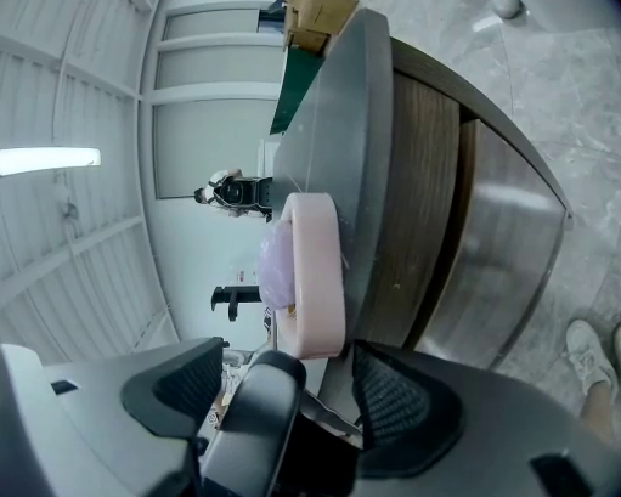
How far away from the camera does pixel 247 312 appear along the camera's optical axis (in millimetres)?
3490

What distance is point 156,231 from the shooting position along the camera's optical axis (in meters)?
2.548

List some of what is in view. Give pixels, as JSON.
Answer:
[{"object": "dish", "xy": [311, 271]}]

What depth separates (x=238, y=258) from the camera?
3.088 meters

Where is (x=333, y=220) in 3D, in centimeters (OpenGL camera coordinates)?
(1.2, 1.5, -9.7)

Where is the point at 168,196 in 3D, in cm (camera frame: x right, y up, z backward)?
(-236.5, 91.4, -249.0)

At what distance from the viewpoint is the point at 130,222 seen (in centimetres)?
193.1

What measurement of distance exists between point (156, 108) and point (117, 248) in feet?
7.774

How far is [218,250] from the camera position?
2.955 meters

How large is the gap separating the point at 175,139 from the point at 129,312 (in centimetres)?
293.8

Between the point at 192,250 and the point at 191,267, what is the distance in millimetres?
344

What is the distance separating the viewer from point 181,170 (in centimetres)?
243.5

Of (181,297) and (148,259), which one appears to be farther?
(181,297)

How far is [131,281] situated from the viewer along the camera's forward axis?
2.134 m

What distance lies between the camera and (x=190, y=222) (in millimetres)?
2686

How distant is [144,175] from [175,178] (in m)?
0.580

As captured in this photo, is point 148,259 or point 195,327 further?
point 195,327

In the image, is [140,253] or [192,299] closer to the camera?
[140,253]
